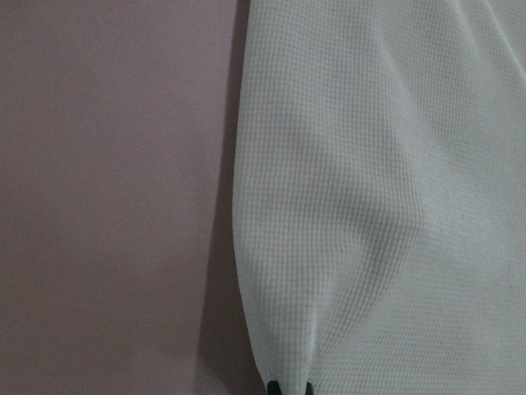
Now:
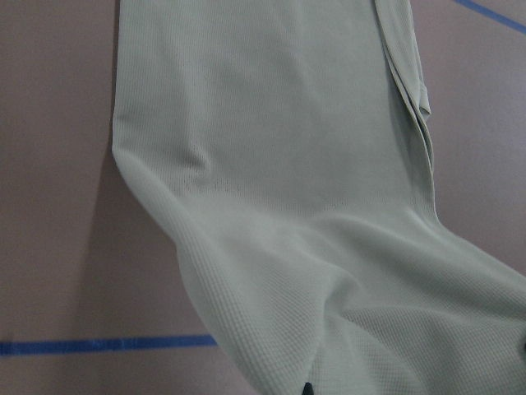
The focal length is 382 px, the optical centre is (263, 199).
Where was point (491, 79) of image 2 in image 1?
out of view
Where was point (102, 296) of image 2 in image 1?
out of view
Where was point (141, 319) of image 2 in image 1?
out of view
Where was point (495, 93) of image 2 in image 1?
out of view
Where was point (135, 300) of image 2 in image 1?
out of view
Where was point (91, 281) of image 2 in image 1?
out of view
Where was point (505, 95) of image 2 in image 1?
out of view
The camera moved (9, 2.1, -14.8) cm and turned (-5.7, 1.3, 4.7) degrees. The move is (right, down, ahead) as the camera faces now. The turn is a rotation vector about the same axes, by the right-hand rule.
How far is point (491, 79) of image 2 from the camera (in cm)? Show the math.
Match in image 1: out of view, so can't triangulate
Depth ~ 48.4 cm
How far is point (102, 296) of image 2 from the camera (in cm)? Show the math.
Match in image 1: out of view, so can't triangulate
Depth ~ 30.1 cm
